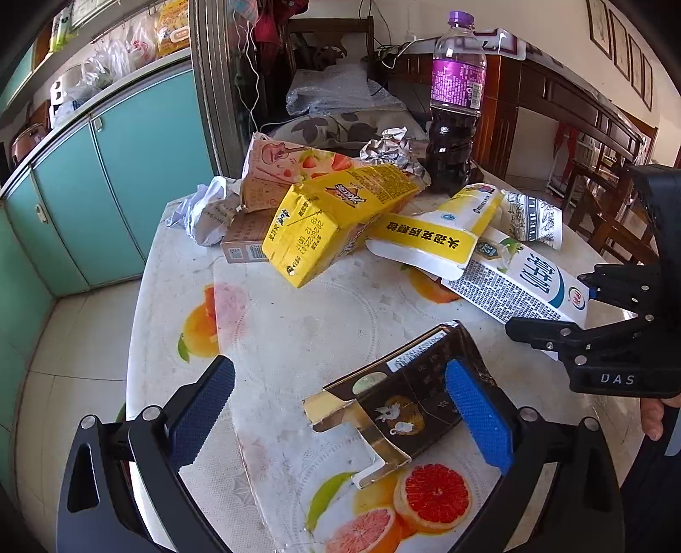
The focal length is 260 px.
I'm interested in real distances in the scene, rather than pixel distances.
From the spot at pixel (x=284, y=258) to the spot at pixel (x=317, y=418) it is 9 cm.
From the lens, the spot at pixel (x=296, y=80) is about 70 cm away.
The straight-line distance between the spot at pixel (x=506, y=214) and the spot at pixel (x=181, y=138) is 79 cm.
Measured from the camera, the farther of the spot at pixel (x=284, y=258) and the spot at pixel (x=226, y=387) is the spot at pixel (x=284, y=258).
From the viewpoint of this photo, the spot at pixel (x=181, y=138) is 55 cm away.
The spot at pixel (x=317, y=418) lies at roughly 10 cm from the camera.
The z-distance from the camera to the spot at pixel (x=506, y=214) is 24 cm.
